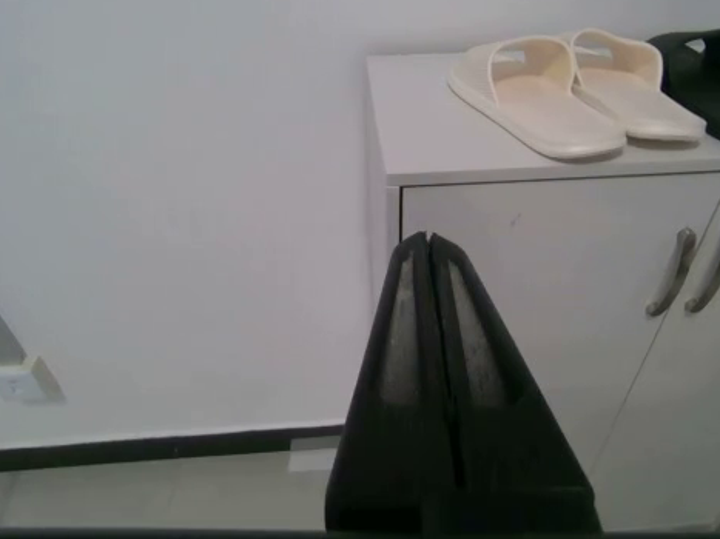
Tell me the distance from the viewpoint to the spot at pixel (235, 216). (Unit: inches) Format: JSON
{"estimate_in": 23.7}

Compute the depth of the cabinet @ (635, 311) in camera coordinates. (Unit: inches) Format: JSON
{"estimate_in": 15.4}

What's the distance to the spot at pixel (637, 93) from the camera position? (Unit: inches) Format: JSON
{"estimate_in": 14.0}

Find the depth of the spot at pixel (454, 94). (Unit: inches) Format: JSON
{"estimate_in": 15.8}

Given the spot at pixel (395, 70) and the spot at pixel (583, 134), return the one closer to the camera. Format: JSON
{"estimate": "spot at pixel (583, 134)"}

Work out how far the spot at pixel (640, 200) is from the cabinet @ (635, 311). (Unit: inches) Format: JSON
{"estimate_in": 4.3}

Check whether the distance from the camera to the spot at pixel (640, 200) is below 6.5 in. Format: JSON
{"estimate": false}

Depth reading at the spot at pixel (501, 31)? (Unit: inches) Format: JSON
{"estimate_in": 19.6}

